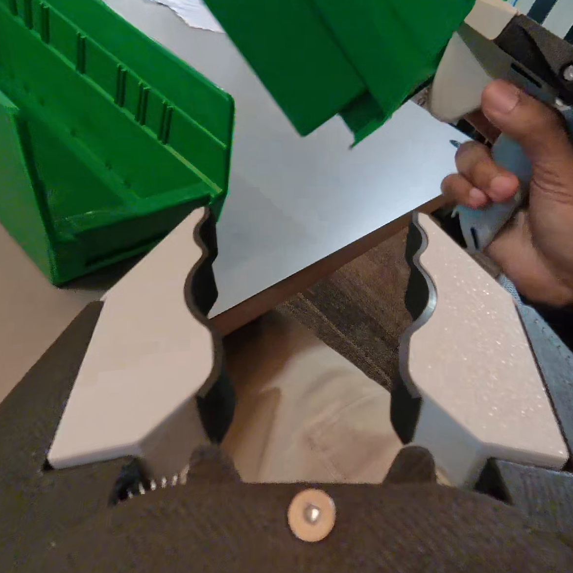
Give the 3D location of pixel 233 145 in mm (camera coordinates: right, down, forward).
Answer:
(-49, -140, 376)

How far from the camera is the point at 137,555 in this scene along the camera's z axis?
0.052 metres

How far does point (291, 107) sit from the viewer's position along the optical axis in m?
0.180

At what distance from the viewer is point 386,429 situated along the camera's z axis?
1.026ft

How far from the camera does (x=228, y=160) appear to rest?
0.223 metres

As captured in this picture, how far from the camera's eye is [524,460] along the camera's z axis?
61 millimetres

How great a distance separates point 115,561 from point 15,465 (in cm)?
2.5

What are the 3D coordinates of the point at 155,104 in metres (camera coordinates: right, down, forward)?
(-0.079, -0.114, 0.239)

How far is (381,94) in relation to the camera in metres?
0.157

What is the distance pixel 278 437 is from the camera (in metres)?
0.303

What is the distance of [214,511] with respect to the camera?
0.055 metres

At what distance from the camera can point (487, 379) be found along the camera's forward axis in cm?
7.1

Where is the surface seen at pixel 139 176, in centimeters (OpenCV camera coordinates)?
(-9.8, -7.8, 27.3)
